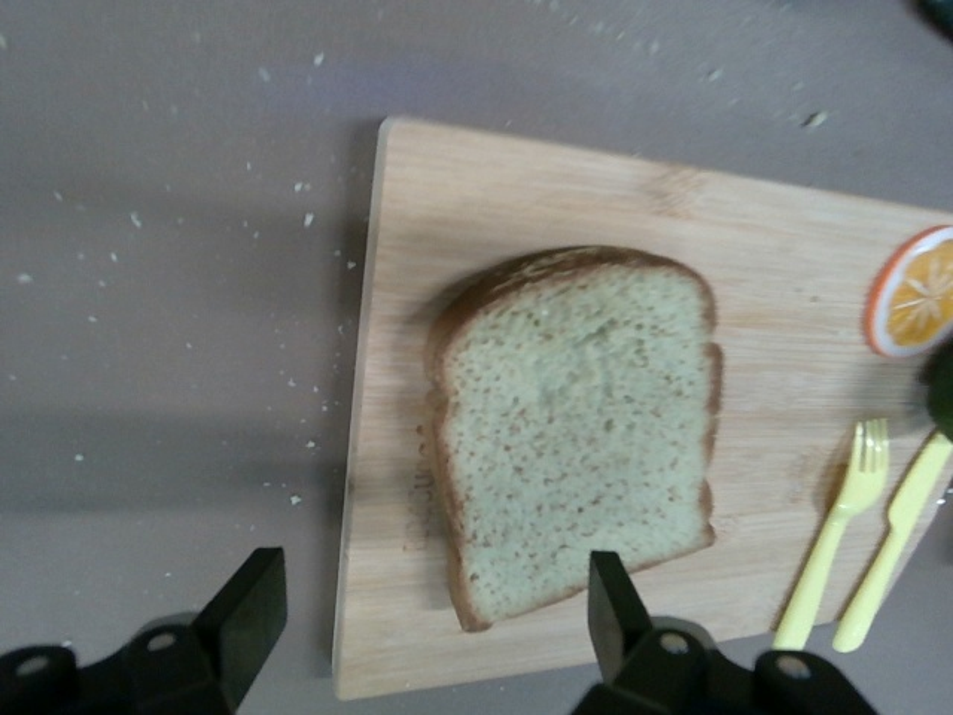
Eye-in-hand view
The bread slice at pixel (574, 364) is the target. How far do I shift sideways and vertically to align? Use cm.
Answer: 4.2 cm right, 5.5 cm up
In gripper-forward terms, how far away is the bread slice at pixel (574, 364) from the tips? Use cm.
Answer: around 3.1 cm
